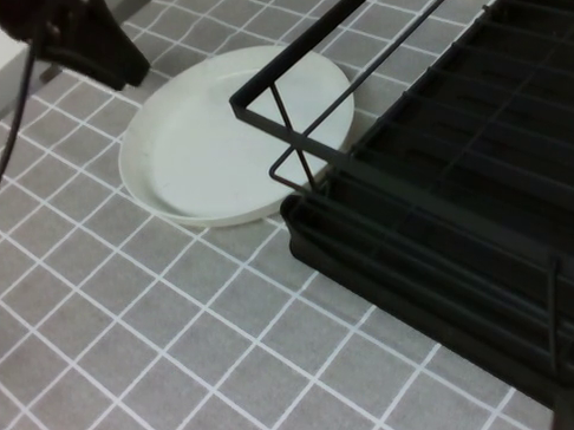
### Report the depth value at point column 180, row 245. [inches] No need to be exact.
About 20 in

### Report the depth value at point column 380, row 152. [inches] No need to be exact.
About 19 in

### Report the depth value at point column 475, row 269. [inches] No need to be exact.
About 16 in

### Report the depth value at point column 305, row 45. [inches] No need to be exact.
About 17 in

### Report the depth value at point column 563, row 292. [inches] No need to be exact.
About 15 in

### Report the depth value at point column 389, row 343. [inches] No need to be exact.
About 16 in

